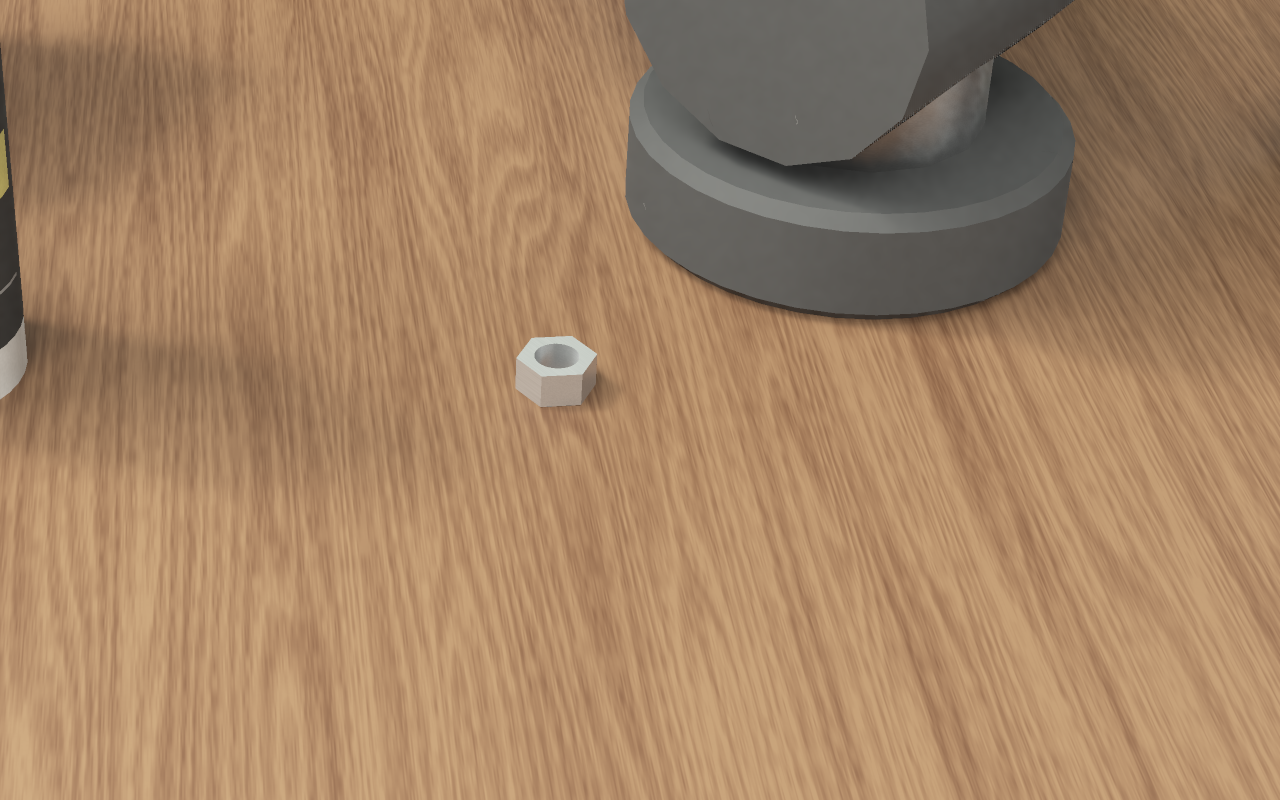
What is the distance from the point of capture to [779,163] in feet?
2.56

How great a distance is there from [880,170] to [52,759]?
11.91 inches

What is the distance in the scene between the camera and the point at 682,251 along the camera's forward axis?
788mm

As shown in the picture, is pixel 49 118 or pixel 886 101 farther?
pixel 49 118

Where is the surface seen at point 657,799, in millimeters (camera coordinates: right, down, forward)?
(4, 89, 606)

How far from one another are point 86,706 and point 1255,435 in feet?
1.06

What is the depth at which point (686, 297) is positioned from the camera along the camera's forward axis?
78.3 cm

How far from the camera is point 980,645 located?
657mm

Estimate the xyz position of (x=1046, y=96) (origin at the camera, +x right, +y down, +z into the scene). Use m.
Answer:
(0.124, -0.092, 0.824)

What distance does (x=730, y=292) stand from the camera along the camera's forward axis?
0.79m

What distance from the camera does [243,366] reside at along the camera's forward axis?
29.18 inches

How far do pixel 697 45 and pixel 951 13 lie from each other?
0.256 feet

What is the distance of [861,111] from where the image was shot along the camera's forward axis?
2.427 ft

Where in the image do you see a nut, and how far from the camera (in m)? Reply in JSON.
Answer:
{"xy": [556, 371], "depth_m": 0.729}

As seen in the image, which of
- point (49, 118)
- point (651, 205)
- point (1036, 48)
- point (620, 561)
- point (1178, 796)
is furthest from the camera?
point (1036, 48)

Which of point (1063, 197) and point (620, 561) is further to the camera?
point (1063, 197)

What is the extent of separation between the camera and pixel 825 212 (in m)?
0.76

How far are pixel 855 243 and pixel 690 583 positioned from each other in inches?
5.30
